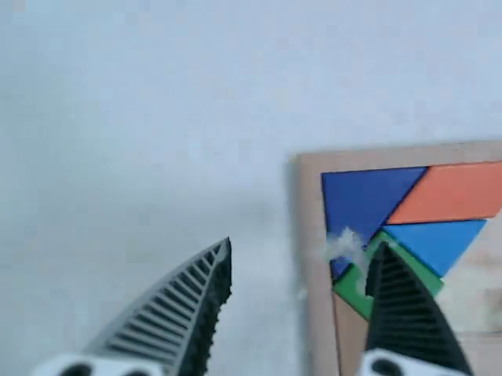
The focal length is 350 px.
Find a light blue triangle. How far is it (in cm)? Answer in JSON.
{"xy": [436, 243], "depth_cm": 16.8}
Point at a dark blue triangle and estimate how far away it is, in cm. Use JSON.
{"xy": [361, 199], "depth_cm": 16.9}
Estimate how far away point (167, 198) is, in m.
0.177
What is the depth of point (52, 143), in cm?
18.3
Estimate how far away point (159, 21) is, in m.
0.186
